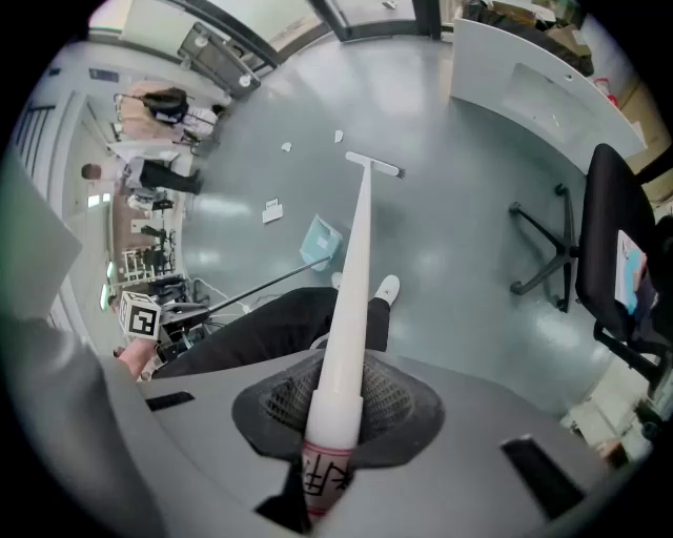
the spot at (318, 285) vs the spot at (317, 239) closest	The spot at (317, 239)
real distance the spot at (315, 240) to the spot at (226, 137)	199 centimeters
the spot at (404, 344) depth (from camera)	83 centimeters
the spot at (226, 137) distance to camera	138 centimeters
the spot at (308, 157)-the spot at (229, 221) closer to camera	The spot at (308, 157)
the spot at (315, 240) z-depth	88 centimeters
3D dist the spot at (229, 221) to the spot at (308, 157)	101 centimeters
